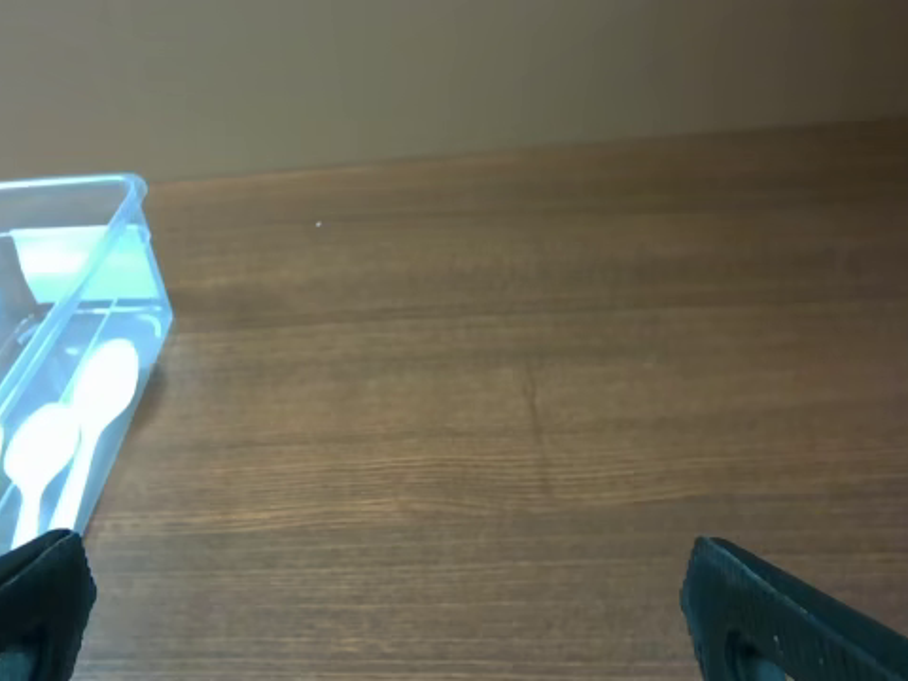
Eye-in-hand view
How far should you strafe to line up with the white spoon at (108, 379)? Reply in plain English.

For the white spoon at (108, 379): 163 mm left.

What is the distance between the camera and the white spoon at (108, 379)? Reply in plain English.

The white spoon at (108, 379) sits about 357 mm away.

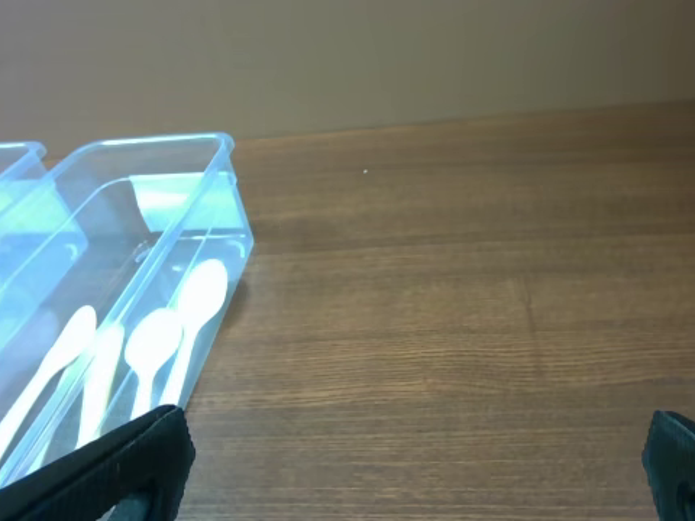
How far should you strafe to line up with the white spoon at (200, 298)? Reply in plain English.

For the white spoon at (200, 298): 165 mm left.

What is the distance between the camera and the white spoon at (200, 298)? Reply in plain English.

The white spoon at (200, 298) sits about 353 mm away.

